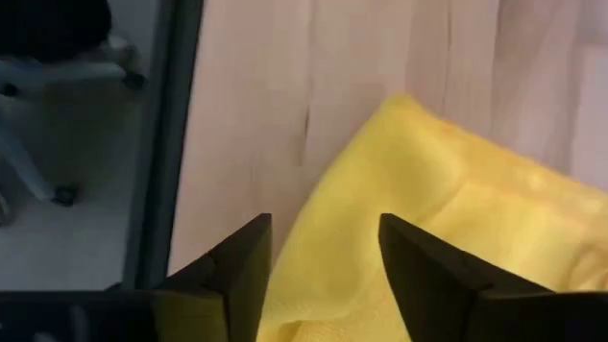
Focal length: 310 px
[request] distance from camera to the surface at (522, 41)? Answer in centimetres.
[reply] 16.2
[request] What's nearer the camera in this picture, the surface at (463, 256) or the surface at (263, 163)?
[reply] surface at (463, 256)
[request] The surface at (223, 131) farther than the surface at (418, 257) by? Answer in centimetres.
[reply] 6.8
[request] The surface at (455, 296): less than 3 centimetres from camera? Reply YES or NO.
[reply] NO.
